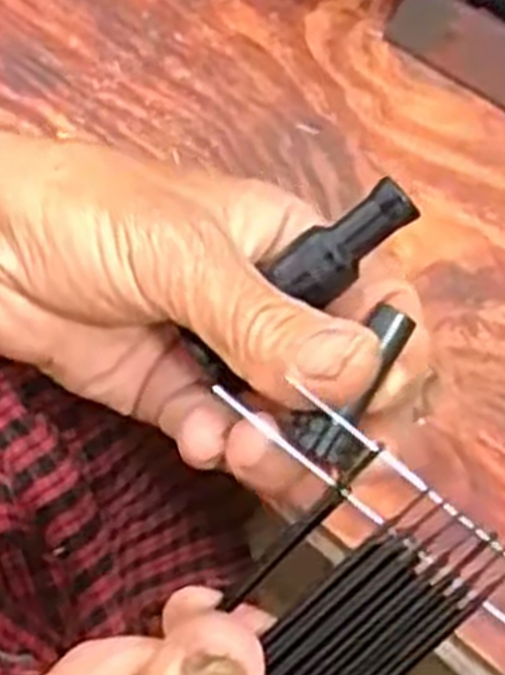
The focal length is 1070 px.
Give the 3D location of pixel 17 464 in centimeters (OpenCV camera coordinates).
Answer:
(-12.2, 6.6, 55.7)

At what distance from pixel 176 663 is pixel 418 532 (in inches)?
2.26

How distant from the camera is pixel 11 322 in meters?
0.279

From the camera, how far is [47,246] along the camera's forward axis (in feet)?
0.850

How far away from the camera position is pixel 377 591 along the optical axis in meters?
0.238

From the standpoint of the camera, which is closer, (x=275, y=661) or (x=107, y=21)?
(x=275, y=661)

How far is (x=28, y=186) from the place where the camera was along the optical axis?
0.266 metres

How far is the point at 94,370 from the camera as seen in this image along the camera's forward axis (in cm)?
29.5

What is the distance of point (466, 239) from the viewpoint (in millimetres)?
409

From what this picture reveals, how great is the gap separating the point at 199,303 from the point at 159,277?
1.1 centimetres

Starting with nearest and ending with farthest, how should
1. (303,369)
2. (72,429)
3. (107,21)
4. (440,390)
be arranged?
(303,369), (440,390), (107,21), (72,429)

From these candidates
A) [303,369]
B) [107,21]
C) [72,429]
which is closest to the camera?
[303,369]

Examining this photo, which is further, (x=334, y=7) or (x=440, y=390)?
(x=334, y=7)

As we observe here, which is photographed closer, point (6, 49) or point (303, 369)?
point (303, 369)

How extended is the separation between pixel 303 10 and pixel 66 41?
3.89 inches

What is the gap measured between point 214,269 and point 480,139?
0.209 meters

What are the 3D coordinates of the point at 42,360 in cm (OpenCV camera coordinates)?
(-5.7, 0.6, 28.9)

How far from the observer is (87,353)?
290 millimetres

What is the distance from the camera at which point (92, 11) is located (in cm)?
42.9

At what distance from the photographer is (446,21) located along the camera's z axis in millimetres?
426

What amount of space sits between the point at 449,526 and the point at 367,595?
2.3 centimetres

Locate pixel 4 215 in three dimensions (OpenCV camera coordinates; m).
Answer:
(-0.063, -0.031, 0.268)
